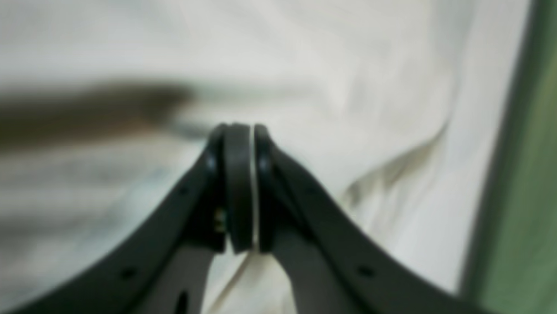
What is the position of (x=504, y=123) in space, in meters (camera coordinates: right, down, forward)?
(0.157, -0.023, 0.227)

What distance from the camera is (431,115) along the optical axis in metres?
0.198

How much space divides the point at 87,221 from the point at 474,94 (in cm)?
23.9

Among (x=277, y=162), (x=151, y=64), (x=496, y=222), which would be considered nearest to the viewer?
(x=277, y=162)

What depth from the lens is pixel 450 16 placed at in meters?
0.201

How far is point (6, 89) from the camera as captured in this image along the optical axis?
108 millimetres

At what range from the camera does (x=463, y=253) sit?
21.5cm

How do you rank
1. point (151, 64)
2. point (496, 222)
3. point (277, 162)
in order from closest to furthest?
point (277, 162)
point (151, 64)
point (496, 222)

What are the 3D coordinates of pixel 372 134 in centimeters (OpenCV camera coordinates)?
(5.3, -1.3, 18.0)

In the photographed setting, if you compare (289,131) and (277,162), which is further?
(289,131)

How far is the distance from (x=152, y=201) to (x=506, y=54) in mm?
249

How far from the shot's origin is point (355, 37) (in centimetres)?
17.3

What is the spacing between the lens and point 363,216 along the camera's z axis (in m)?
0.180

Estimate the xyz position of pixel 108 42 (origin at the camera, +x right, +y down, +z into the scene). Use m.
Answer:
(-0.071, -0.048, 0.122)

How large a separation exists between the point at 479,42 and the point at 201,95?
0.187 m

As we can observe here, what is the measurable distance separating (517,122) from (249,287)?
22.1 centimetres

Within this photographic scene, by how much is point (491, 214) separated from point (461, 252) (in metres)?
0.037

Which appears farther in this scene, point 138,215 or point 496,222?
point 496,222

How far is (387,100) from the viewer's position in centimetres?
18.4

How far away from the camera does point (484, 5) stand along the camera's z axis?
213mm

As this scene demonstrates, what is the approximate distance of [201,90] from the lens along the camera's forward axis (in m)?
0.140

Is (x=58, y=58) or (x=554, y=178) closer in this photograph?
(x=58, y=58)
